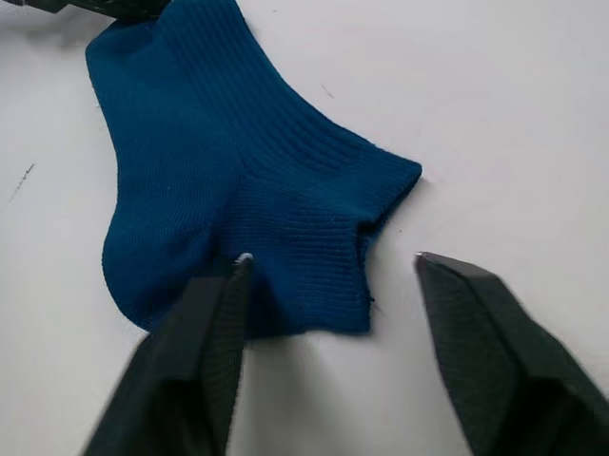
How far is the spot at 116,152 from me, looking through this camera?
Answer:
138 mm
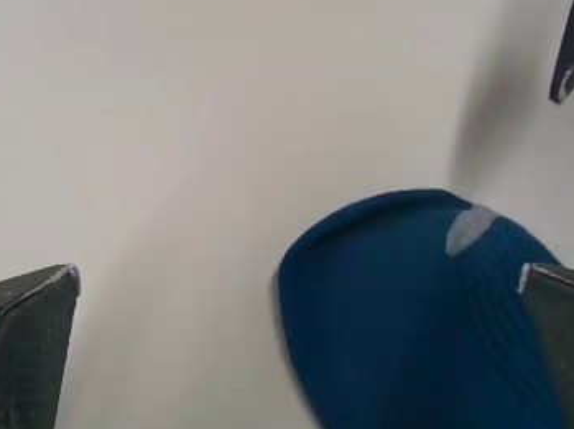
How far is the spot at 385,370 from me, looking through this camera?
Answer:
153 mm
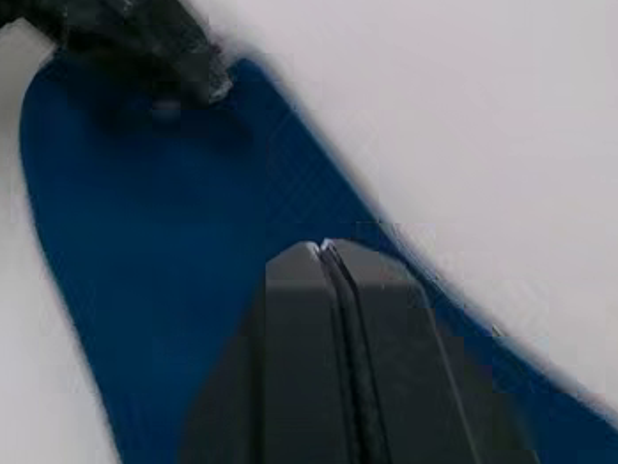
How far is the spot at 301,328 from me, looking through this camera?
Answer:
70 mm
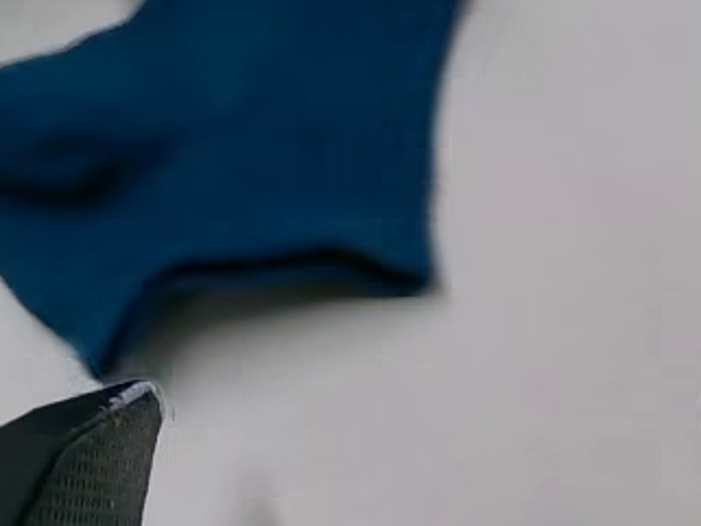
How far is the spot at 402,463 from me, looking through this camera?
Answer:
131 mm
